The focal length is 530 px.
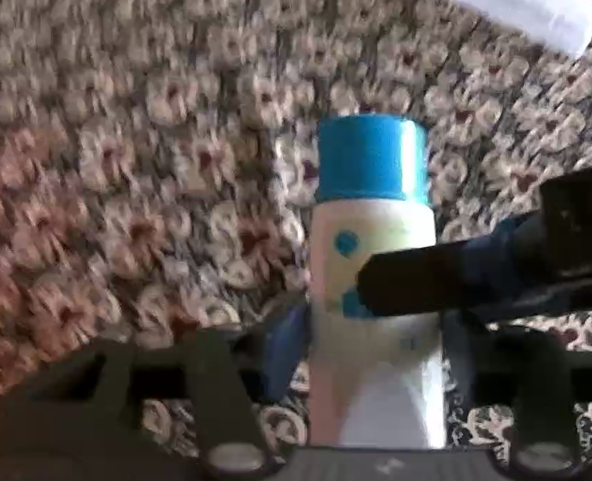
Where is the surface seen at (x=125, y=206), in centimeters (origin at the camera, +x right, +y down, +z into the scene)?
(-8.1, -1.4, 24.0)

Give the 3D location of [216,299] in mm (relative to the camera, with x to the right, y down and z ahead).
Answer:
(-34, 25, 217)

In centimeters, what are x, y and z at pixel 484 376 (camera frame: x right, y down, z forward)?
(3.5, 2.7, 9.4)

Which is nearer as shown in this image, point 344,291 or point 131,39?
point 344,291

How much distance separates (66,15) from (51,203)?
0.527 ft

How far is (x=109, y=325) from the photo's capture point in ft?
0.69

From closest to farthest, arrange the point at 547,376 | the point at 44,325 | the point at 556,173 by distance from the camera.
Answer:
the point at 547,376 → the point at 44,325 → the point at 556,173

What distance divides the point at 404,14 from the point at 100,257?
241mm

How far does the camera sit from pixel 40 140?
0.857ft

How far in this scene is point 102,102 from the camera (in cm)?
27.5

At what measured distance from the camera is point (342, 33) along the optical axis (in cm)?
30.6

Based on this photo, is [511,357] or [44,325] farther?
[44,325]

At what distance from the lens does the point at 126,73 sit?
28.6 centimetres

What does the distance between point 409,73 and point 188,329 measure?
0.19 m

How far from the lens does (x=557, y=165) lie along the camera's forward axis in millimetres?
254

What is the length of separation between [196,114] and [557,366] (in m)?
0.23

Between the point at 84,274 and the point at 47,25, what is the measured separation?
19.9 centimetres

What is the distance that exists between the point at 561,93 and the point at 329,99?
14.4 cm

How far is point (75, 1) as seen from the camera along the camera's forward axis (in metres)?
0.33

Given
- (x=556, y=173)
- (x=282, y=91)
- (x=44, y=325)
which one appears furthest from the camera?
(x=282, y=91)

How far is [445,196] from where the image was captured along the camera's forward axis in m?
0.24

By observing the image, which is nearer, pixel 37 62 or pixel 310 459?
pixel 310 459

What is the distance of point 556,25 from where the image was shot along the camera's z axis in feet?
0.97
